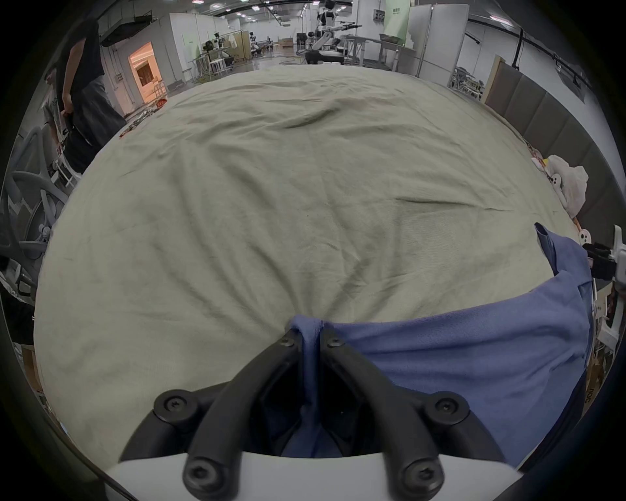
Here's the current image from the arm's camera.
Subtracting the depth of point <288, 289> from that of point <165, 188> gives 4.4 cm.
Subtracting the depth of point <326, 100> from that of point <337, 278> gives -12.3 cm.
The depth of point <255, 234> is 12.0 cm.
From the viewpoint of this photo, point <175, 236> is 12.1 cm away.
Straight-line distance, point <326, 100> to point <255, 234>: 25.9 cm.
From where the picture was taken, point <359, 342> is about 10.1 cm away.
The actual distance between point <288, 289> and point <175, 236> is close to 10.2 cm.
